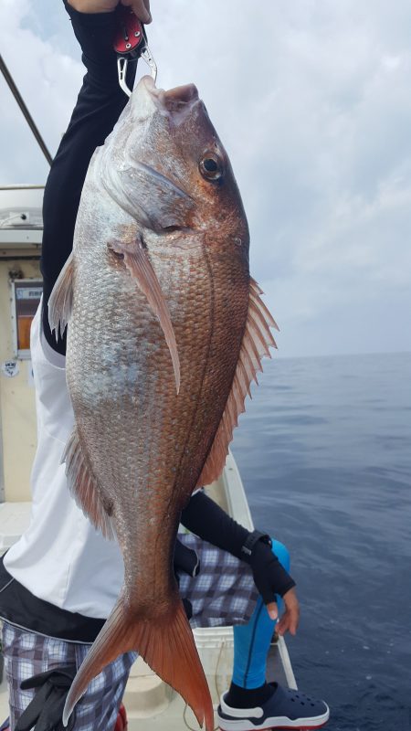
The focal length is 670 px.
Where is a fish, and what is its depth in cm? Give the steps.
Location: (153, 359)
Endpoints: (163, 90), (199, 720)
Span in pixels = sqrt((199 - 163)**2 + (720 - 90)**2) = 631 px
True span ~ 73.0 cm
Distance from the camera = focal length * true span / span in pixels = 670 * 73.0 / 631 = 77.5 cm
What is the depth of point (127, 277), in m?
0.743
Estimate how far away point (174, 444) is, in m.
0.779
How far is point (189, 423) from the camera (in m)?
0.779
